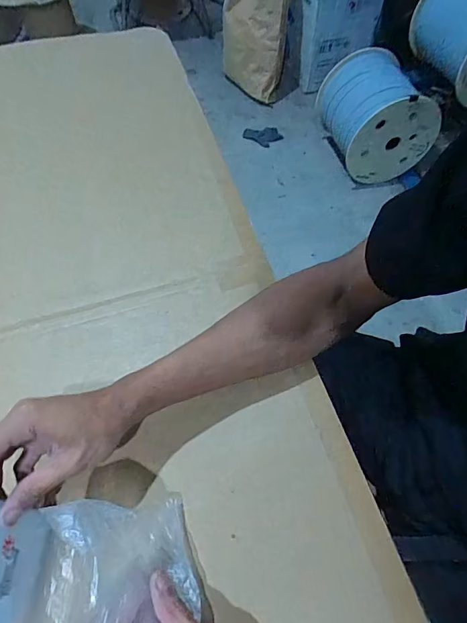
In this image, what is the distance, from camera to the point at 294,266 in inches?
56.32

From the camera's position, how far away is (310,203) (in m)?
1.567

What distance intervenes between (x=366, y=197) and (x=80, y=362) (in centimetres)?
136.1

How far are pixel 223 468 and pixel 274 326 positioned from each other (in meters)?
0.144

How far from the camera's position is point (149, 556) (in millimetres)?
328

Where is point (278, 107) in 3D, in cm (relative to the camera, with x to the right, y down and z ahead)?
(20.1, -91.8, 188.2)

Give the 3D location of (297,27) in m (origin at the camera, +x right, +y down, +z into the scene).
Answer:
(0.276, -1.225, 1.799)

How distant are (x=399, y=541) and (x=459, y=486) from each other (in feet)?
0.292

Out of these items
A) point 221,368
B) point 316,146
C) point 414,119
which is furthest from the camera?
point 316,146

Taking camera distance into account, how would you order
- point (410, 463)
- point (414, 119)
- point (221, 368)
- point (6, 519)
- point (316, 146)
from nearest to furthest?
point (6, 519) → point (221, 368) → point (410, 463) → point (414, 119) → point (316, 146)

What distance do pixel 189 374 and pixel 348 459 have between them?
6.83 inches

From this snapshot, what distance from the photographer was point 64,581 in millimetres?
295

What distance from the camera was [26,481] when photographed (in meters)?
0.323

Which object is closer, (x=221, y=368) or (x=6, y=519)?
(x=6, y=519)

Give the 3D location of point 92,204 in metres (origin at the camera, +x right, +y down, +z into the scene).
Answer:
(-0.203, -0.155, 0.604)

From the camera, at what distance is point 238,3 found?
1.624 m

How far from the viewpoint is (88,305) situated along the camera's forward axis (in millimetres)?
506

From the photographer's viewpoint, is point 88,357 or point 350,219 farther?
point 350,219

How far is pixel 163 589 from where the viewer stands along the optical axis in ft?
1.029

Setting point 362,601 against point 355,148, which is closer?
point 362,601

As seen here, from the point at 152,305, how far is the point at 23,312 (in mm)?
155

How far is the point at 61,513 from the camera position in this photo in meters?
0.291

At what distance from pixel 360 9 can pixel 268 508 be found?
1985 mm
